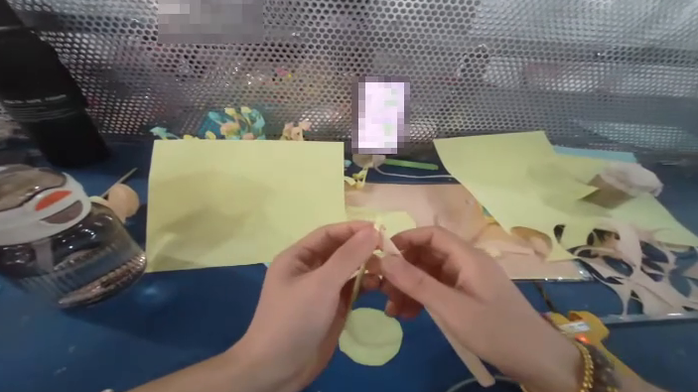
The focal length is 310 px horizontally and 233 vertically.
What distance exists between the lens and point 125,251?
33.5 centimetres

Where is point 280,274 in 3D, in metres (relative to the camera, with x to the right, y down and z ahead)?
(-0.043, 0.065, 0.211)

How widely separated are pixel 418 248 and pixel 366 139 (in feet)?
1.08

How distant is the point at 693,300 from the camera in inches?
13.96

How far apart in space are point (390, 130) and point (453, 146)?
12.4 centimetres

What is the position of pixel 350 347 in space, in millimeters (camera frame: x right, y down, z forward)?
(2, 176, 302)

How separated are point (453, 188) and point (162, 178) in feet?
1.36

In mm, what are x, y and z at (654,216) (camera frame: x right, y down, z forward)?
(438, 39, 443)

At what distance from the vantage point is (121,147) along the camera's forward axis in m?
0.57

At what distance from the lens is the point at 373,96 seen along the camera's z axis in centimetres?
48.0

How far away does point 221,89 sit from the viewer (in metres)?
0.52

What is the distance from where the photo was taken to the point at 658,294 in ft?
1.18

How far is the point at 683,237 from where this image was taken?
0.42m

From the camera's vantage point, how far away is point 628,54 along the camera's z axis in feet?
1.43

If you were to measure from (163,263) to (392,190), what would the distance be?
0.32 m

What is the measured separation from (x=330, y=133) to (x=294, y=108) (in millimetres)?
84

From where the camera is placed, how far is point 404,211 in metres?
0.45
